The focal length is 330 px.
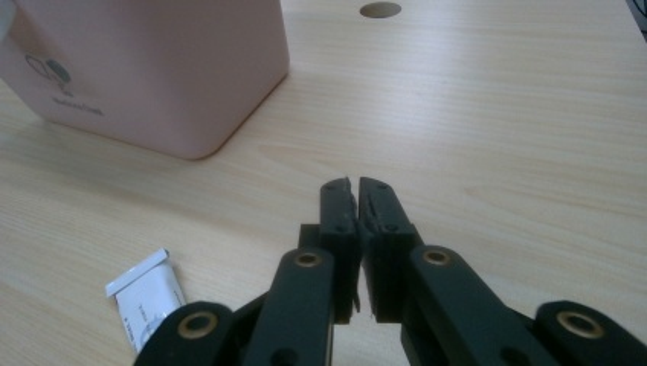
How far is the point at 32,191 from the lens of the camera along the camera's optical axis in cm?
23.8

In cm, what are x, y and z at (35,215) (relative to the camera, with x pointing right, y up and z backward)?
(-19.3, -2.2, -22.1)

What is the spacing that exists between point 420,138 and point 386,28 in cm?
18.4

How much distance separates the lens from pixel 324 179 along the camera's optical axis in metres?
0.220

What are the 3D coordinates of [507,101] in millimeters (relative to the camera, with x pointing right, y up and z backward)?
(143, 63, -255)

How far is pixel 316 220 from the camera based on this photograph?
19.8 cm

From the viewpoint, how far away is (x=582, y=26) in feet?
1.044

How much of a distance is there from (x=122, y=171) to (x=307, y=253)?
0.225 meters

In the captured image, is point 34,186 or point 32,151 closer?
point 34,186

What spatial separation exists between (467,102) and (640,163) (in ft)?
0.365

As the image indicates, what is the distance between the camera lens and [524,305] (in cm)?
15.4

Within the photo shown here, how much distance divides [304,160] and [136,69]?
115 mm

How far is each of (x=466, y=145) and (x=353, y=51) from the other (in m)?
0.164

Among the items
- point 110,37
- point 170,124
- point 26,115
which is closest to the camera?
point 110,37

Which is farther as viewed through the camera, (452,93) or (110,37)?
(452,93)

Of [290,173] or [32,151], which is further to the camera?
[32,151]

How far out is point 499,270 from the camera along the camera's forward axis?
167mm

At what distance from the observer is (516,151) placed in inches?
8.63

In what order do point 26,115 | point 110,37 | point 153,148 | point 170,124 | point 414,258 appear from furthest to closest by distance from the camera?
point 26,115 > point 153,148 > point 170,124 > point 110,37 > point 414,258

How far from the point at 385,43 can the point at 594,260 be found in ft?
0.850

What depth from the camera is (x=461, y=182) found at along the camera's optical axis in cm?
20.6

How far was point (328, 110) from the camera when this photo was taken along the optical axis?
270 millimetres

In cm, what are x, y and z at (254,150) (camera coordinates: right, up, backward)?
(-5.1, 2.4, -24.6)
